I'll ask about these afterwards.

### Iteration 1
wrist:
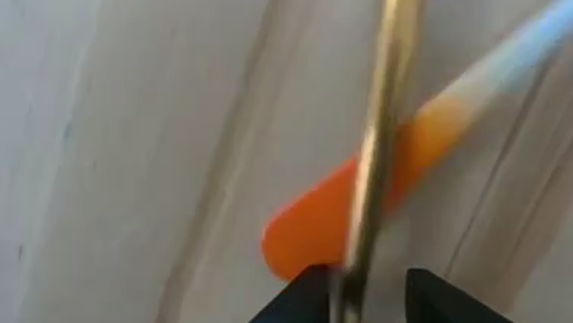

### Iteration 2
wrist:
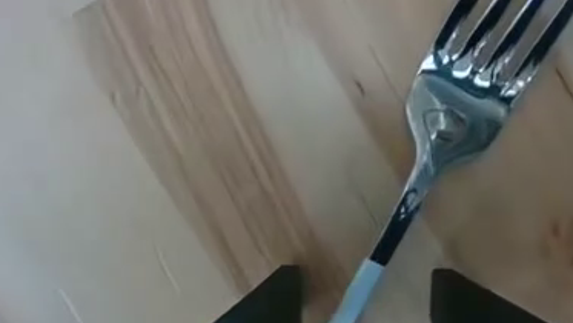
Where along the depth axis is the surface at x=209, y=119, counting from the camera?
The depth is 0.102 m.
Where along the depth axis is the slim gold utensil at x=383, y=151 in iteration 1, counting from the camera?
Depth: 0.099 m.
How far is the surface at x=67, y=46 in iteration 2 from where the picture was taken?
Close to 0.103 m.
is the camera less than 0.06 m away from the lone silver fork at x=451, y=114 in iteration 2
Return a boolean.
False
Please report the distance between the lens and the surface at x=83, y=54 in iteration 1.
Somewhere near 0.105 m.
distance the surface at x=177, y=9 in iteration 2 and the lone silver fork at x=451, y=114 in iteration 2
The distance is about 0.057 m.
